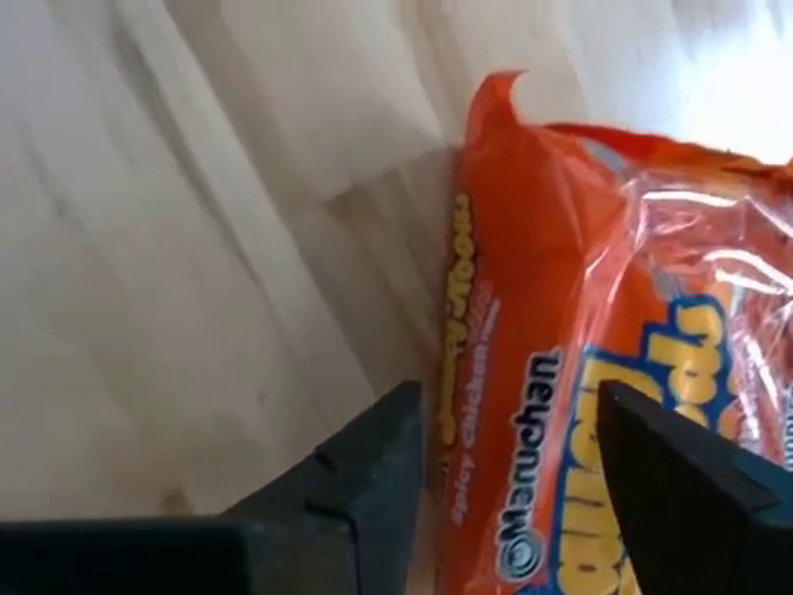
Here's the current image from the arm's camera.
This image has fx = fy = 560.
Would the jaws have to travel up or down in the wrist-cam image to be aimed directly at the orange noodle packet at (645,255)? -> Up.
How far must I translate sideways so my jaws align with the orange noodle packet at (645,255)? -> 0.028 metres right.
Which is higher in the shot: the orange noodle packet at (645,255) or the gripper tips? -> The orange noodle packet at (645,255).
